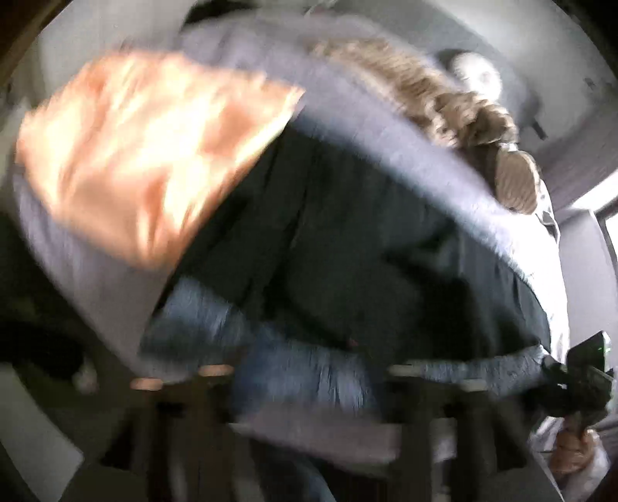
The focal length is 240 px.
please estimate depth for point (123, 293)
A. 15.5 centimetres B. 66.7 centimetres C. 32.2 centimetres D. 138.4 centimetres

A

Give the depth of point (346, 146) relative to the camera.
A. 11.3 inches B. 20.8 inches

A

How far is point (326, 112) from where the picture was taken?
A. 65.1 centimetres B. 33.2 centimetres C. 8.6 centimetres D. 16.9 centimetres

B

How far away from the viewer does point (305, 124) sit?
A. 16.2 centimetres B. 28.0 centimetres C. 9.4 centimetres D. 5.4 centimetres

B

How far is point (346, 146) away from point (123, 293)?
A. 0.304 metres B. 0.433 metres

A

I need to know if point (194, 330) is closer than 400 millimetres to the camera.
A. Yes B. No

A

